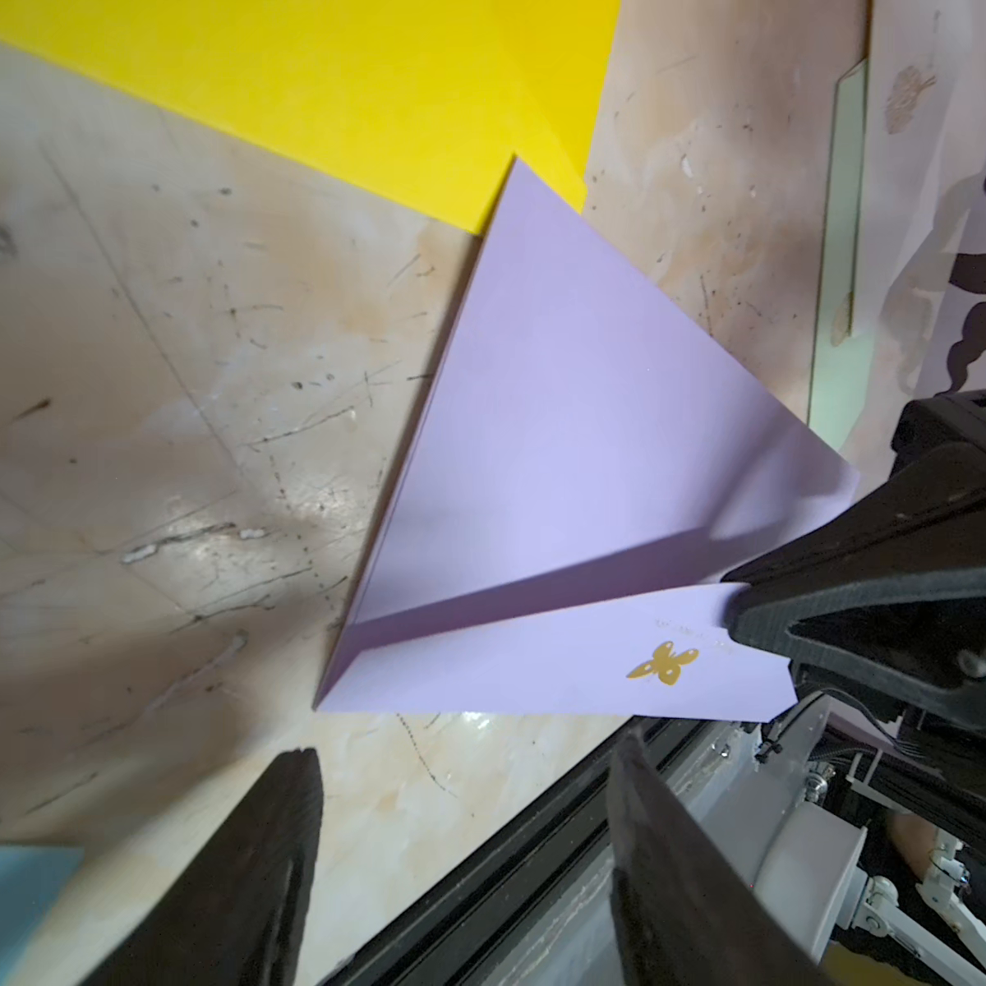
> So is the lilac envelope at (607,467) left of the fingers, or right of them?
Confirmed: right.
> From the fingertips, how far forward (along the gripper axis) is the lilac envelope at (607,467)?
Estimated 82 mm.
